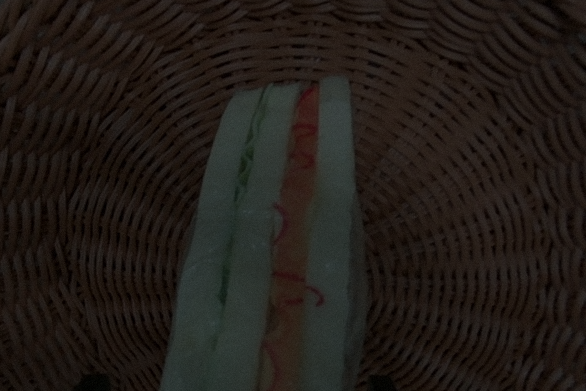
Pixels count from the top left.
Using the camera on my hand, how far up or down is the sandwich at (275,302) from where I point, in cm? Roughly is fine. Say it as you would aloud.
four centimetres up
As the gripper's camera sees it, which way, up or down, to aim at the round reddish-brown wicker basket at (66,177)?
up
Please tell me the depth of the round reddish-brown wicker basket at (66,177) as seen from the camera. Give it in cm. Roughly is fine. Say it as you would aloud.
twenty-one centimetres
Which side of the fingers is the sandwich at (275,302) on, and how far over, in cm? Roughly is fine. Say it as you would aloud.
one centimetre to the right
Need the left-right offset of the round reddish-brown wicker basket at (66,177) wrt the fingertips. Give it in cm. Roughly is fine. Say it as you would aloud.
eight centimetres to the left
